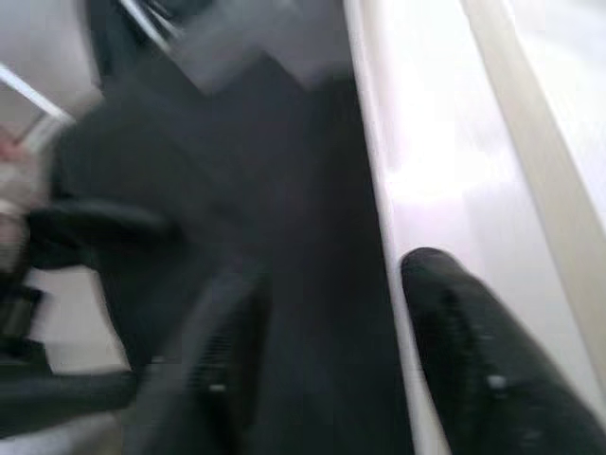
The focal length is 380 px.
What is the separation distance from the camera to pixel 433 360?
0.079 m

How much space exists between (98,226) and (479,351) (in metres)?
0.179

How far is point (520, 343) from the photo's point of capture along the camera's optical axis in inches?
2.40

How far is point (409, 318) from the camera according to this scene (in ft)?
0.322

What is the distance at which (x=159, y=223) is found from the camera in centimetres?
19.2

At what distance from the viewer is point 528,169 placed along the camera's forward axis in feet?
0.474

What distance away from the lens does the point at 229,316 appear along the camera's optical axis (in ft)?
0.233

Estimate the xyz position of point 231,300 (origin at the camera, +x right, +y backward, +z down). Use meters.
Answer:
(-0.014, -0.075, 0.015)

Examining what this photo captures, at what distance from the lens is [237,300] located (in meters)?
0.075

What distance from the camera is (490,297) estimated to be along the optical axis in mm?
71

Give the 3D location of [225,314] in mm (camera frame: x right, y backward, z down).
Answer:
(-14, -71, 17)

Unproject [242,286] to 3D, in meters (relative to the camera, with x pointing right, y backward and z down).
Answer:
(-0.013, -0.080, 0.013)

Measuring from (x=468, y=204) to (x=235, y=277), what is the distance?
0.348ft

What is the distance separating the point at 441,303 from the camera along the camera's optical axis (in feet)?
0.241
